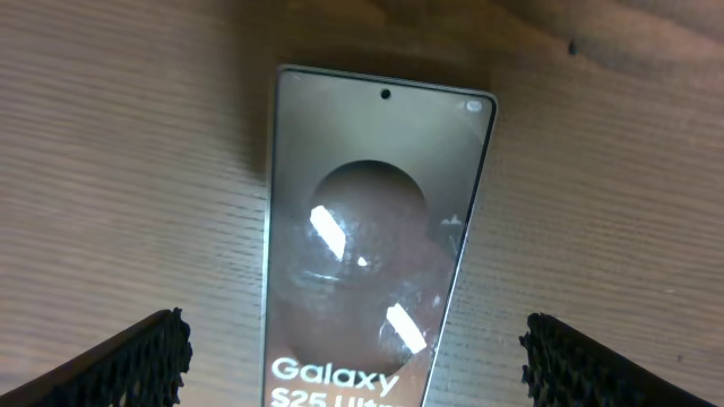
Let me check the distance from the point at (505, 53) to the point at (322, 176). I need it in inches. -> It comes to 3.1 in.
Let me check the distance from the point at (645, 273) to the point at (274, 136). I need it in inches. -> It comes to 6.6 in.
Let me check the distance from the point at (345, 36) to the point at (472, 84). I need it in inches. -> It comes to 1.9 in.
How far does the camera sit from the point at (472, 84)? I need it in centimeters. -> Around 13.2 cm.
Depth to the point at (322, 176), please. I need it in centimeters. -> 13.4 cm from the camera.
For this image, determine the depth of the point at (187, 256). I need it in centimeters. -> It's about 15.5 cm away.
